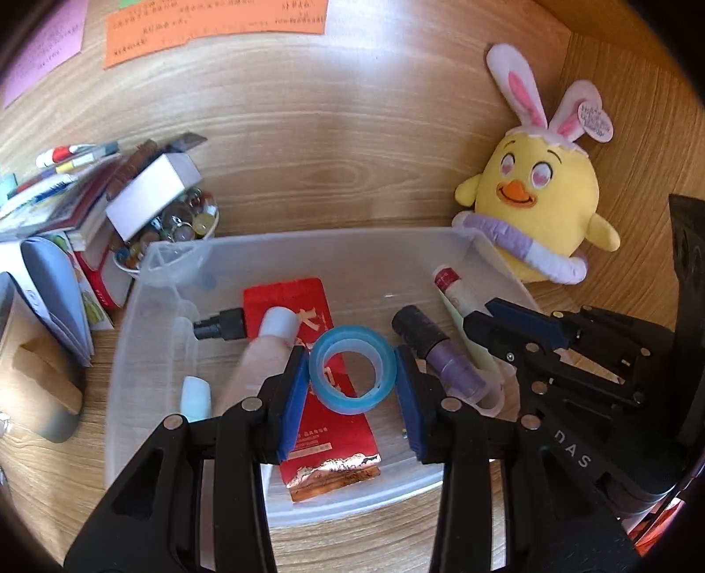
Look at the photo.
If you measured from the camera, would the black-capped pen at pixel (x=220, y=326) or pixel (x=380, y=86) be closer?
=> black-capped pen at pixel (x=220, y=326)
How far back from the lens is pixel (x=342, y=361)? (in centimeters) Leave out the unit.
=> 15.9
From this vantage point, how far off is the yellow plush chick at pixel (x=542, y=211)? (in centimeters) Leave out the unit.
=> 20.4
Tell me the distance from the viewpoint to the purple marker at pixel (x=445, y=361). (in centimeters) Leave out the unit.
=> 16.2
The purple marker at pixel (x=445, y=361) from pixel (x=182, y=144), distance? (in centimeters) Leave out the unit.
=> 26.2
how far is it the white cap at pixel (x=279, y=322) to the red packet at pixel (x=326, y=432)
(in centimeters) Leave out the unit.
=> 6.4
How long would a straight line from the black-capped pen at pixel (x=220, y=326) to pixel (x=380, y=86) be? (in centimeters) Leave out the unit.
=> 25.2
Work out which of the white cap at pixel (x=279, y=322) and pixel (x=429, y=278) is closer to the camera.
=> white cap at pixel (x=279, y=322)
